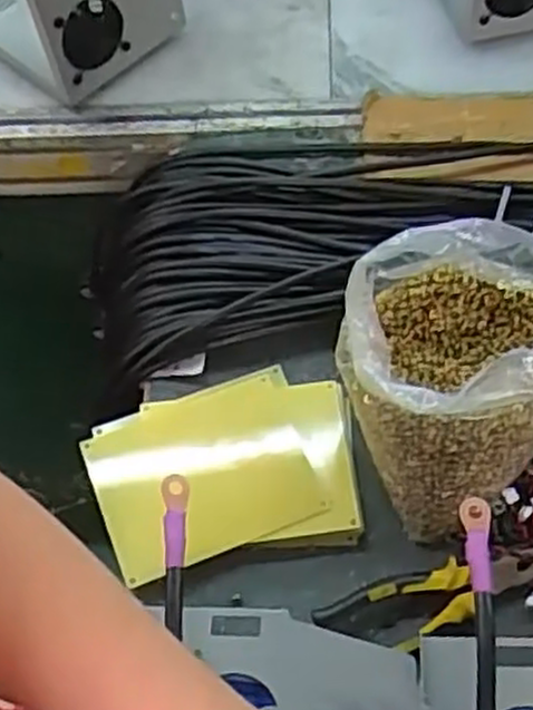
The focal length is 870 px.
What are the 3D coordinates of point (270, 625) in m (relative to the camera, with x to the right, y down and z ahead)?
(0.002, 0.161, 0.510)

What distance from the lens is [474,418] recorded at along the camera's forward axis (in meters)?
0.56

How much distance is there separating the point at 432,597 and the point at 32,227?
1.18 meters

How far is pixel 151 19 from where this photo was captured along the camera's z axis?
2.851 feet

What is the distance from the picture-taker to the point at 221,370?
0.71 m

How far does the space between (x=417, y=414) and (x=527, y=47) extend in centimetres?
51.7

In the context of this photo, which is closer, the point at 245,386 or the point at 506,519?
the point at 506,519

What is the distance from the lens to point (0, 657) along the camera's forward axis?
13.41 inches

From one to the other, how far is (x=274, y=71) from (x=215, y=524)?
19.33 inches

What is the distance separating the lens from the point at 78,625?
1.138 ft

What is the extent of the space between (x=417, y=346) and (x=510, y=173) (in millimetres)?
264

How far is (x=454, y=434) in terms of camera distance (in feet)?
1.84

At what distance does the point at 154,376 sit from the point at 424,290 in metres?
0.23

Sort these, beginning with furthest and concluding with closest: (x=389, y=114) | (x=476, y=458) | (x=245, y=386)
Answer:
(x=389, y=114), (x=245, y=386), (x=476, y=458)

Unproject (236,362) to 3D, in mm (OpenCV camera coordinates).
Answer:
(-24, 7, 712)

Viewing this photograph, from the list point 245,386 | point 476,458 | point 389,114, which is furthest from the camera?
point 389,114

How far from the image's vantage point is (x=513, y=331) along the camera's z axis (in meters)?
0.61

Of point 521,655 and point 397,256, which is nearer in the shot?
point 521,655

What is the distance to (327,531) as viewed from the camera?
0.62 meters

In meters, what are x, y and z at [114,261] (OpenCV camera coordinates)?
(-0.136, -0.083, 0.794)

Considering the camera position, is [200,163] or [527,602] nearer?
[527,602]

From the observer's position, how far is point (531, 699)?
475mm

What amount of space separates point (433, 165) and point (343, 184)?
0.279ft
